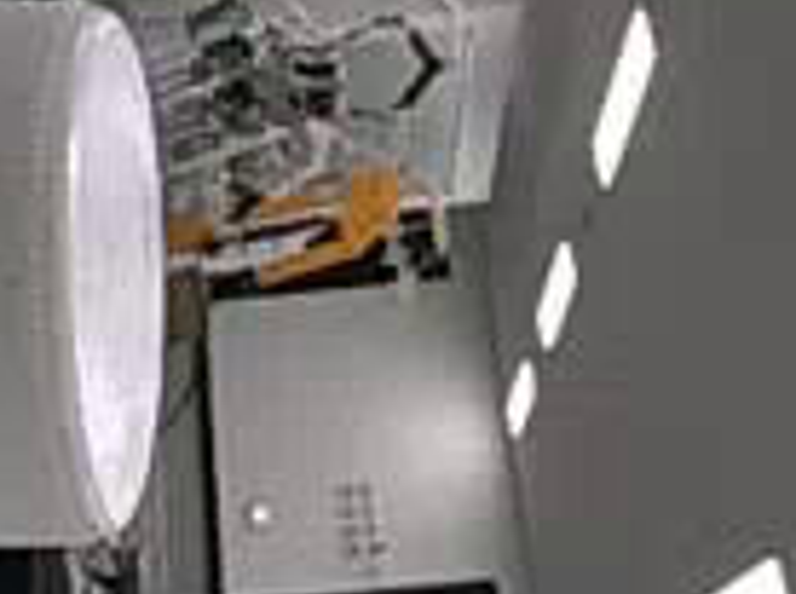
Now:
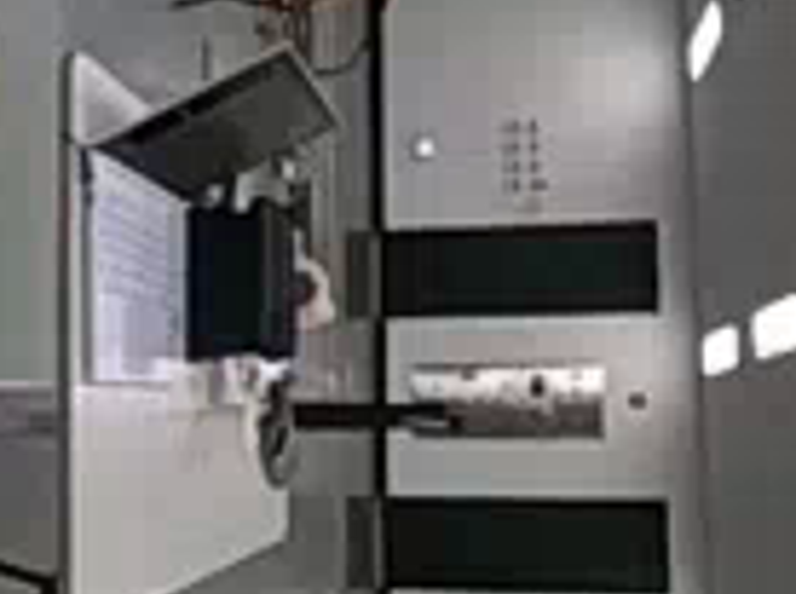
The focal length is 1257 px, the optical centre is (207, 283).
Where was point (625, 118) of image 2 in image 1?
[455, 477]
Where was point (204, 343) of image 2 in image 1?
out of view
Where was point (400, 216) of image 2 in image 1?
[240, 587]
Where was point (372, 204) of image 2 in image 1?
[208, 576]
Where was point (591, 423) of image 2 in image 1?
out of view
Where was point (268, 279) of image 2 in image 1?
out of view
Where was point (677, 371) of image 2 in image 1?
out of view
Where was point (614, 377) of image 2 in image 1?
out of view
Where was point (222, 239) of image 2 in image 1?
out of view
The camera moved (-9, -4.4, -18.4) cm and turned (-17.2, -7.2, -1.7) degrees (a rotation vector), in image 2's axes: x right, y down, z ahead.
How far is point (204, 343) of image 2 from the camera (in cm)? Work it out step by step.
Same point in image 1: out of view, so can't triangulate
Depth ≈ 160.4 cm
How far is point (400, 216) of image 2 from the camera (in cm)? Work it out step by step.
Same point in image 1: (240, 587)
Lens distortion: small
With the camera's turn undone = (240, 587) rotated by (17.2, 7.2, 1.7) degrees = (394, 208)
Parallax in y = 208 - 216 = -8 px, too small to triangulate
Depth ≈ 733.4 cm
